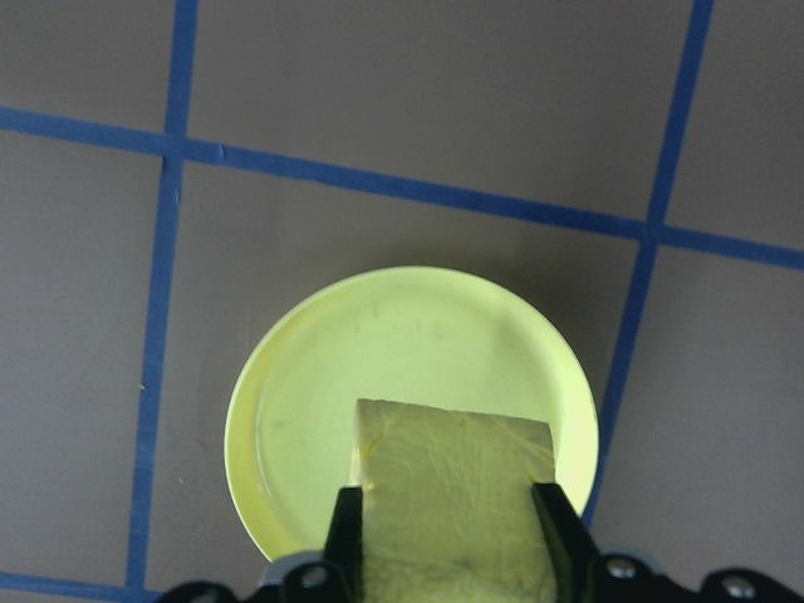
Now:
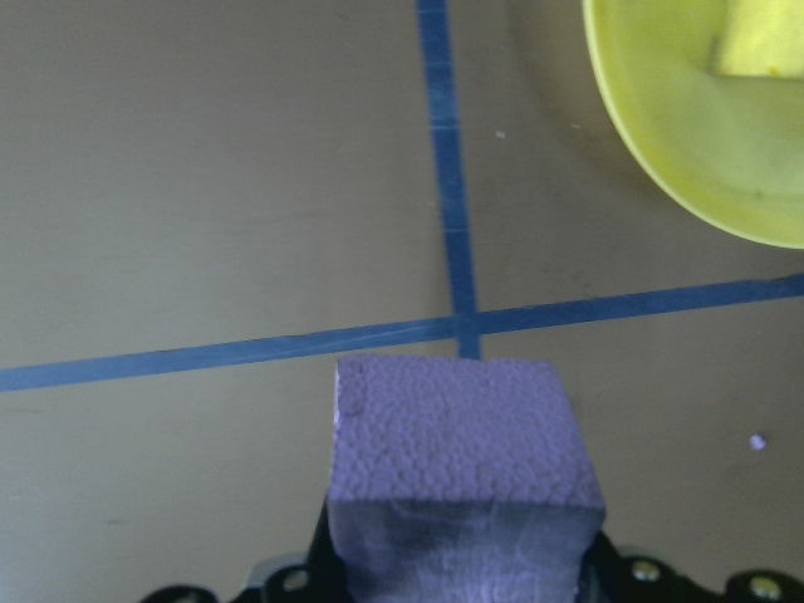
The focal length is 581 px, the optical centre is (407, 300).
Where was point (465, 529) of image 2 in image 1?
out of view
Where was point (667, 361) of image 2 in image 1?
out of view
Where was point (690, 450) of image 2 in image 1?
out of view
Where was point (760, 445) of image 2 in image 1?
out of view
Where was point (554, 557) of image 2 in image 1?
moved
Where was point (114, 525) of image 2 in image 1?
out of view
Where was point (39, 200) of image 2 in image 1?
out of view
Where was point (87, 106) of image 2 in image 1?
out of view
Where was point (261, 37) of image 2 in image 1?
[52, 386]
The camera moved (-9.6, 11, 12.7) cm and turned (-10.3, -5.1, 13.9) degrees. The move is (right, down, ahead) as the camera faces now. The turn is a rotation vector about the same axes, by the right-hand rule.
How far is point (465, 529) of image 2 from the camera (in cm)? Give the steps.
Same point in image 1: out of view, so can't triangulate
Depth ≈ 12.0 cm
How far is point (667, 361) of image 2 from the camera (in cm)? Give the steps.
Same point in image 1: out of view, so can't triangulate
Depth ≈ 23.3 cm
